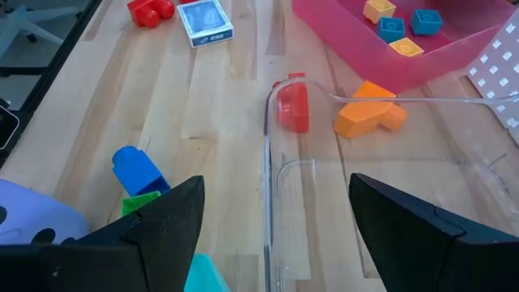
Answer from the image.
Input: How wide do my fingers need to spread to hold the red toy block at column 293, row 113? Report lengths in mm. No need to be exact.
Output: about 33 millimetres
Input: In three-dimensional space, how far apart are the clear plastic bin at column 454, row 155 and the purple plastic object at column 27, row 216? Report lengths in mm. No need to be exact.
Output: about 383 millimetres
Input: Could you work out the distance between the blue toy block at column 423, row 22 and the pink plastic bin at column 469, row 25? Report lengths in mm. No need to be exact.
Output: about 58 millimetres
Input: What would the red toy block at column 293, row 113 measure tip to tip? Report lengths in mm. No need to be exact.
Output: about 57 millimetres
